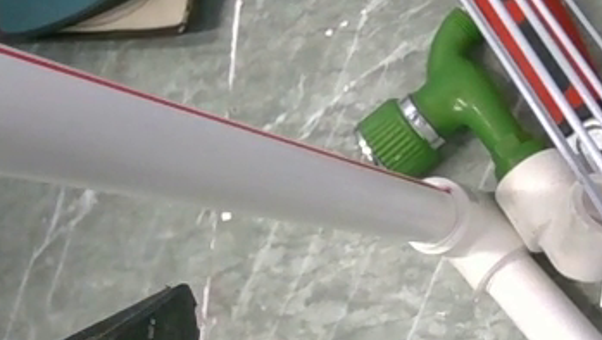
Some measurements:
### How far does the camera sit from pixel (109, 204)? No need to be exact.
516 millimeters

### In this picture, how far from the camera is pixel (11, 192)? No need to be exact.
580 millimeters

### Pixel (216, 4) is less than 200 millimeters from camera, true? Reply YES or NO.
NO

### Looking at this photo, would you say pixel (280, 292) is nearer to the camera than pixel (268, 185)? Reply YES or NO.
NO

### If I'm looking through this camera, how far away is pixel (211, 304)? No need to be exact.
450 millimeters

